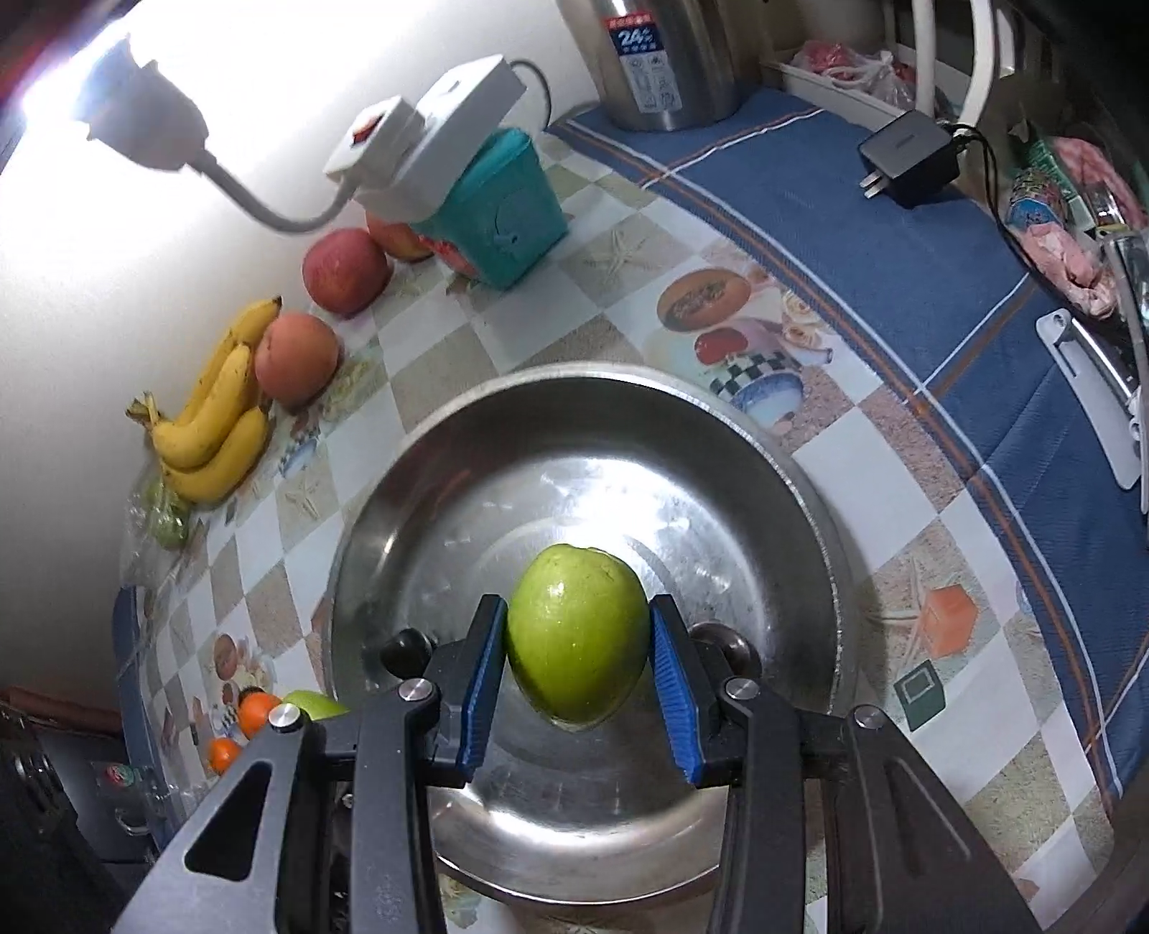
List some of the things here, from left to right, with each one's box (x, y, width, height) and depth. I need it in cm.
- yellow banana bunch: [162, 407, 107, 97], 29.6 cm
- yellow banana bunch: [174, 296, 108, 129], 28.1 cm
- red apple: [254, 313, 86, 97], 26.5 cm
- red apple: [302, 228, 92, 90], 28.0 cm
- stainless steel bowl: [325, 364, 532, 544], 19.0 cm
- red apple: [366, 213, 67, 50], 28.3 cm
- teal plastic container: [411, 129, 156, 161], 21.4 cm

